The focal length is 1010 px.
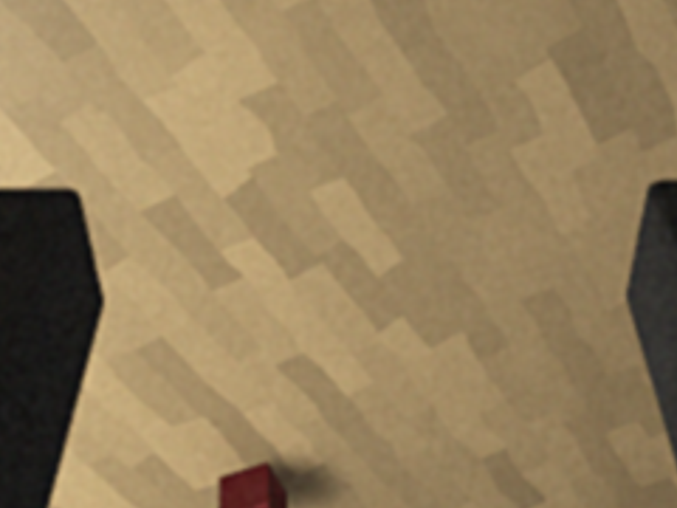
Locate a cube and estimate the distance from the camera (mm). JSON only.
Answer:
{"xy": [252, 506], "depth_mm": 380}

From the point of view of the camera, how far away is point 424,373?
372 mm

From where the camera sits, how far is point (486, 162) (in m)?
0.316

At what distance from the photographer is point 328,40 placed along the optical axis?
286 mm

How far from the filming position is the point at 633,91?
0.305 meters

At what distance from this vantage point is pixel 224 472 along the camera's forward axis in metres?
0.396

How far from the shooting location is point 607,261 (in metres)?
0.346
